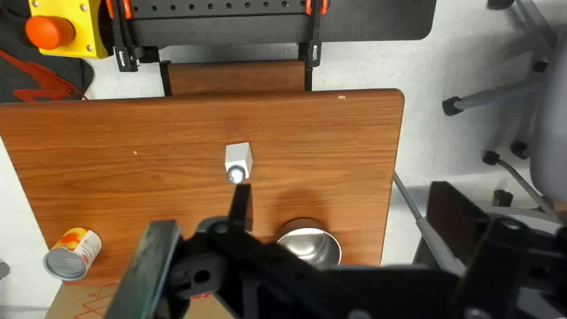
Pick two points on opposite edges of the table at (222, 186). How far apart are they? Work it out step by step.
Actual size ≈ 58.4 cm
Edges: (26, 195), (391, 179)
Apparent size = √((391 - 26)² + (195 - 179)²) = 365 px
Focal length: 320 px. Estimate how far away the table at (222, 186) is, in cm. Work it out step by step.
Distance from the camera = focal length · actual size / apparent size = 320 · 58.4 / 365 = 51.2 cm
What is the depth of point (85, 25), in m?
0.402
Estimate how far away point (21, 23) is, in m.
0.450
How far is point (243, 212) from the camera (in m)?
0.127
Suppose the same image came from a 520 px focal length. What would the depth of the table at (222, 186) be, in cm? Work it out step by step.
Distance from the camera = focal length · actual size / apparent size = 520 · 58.4 / 365 = 83.2 cm
